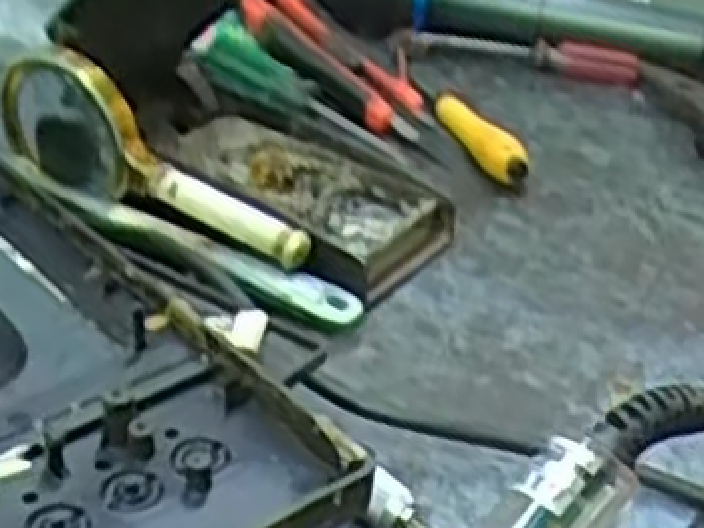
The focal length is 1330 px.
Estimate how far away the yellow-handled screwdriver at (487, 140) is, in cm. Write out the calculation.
Edges: (436, 99), (525, 176)
Real size parallel to the image plane: about 5.5 cm
Size in pixels = sqrt((525 - 436)^2 + (176 - 99)^2) = 118 px
Distance = focal length * real size / size in pixels = 1330 * 5.5 / 118 = 62.0 cm
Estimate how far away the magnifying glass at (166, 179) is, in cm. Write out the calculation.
Edges: (3, 75), (306, 258)
Real size parallel to the image plane: about 13.6 cm
Size in pixels = sqrt((306 - 3)^2 + (258 - 75)^2) = 354 px
Distance = focal length * real size / size in pixels = 1330 * 13.6 / 354 = 51.1 cm
